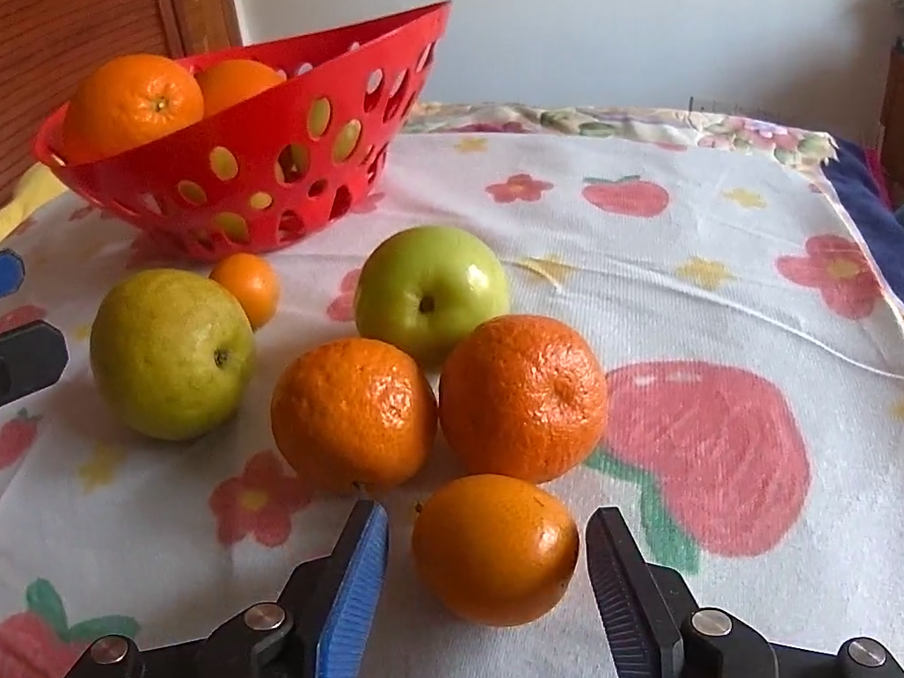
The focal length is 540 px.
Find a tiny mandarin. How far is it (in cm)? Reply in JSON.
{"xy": [244, 274], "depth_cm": 19.8}
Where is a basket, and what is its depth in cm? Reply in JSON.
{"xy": [258, 175], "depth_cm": 19.8}
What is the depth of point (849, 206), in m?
0.81
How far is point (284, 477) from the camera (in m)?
0.16
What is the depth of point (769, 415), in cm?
16.3
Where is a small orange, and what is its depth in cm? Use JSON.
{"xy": [522, 390], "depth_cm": 12.9}
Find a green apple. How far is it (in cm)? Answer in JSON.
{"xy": [171, 338], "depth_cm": 14.3}
